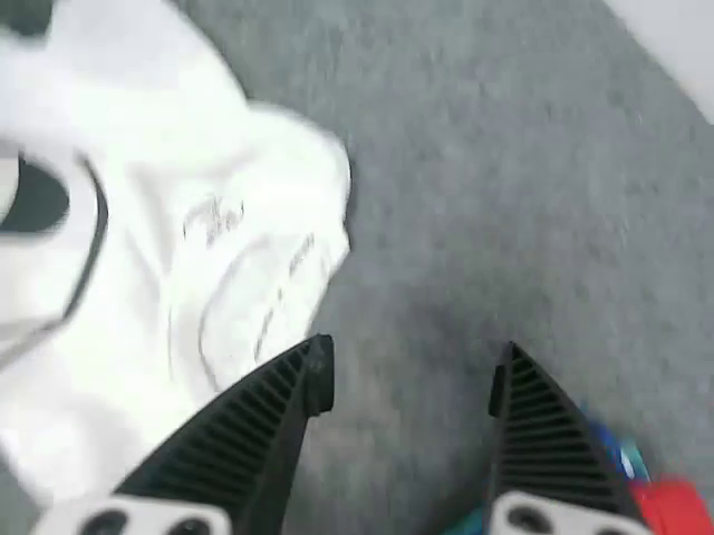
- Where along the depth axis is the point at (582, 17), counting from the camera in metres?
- ~0.347 metres
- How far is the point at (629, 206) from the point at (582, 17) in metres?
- ~0.134 metres
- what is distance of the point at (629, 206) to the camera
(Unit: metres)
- ~0.347 metres
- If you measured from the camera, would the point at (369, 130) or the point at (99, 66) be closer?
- The point at (99, 66)
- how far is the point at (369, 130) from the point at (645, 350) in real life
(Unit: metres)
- ~0.235 metres
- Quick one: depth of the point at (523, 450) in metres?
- ~0.090 metres
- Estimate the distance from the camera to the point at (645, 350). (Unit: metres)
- ~0.341 metres
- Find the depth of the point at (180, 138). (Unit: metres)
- ~0.260 metres
